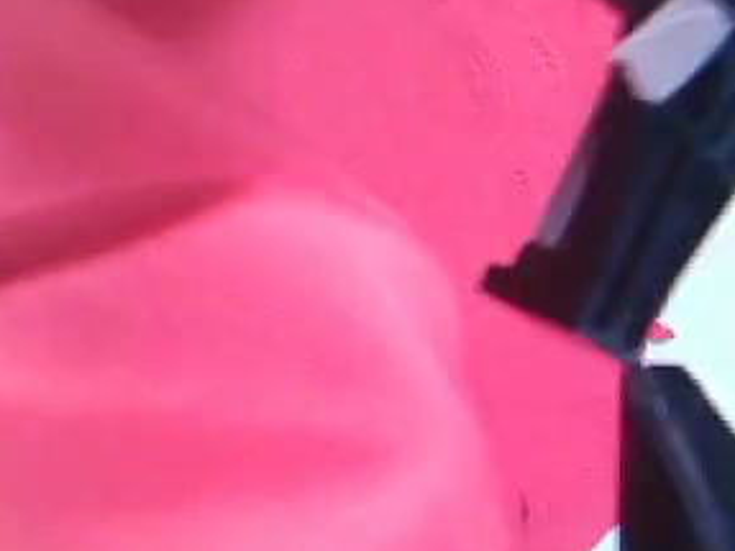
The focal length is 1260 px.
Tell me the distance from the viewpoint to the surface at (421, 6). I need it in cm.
~29.5cm
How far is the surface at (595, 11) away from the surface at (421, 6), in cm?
~5.7cm
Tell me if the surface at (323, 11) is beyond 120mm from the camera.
yes
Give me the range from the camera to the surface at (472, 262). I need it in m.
~0.321m
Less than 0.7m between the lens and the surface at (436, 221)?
yes
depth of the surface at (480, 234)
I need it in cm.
~32.0cm
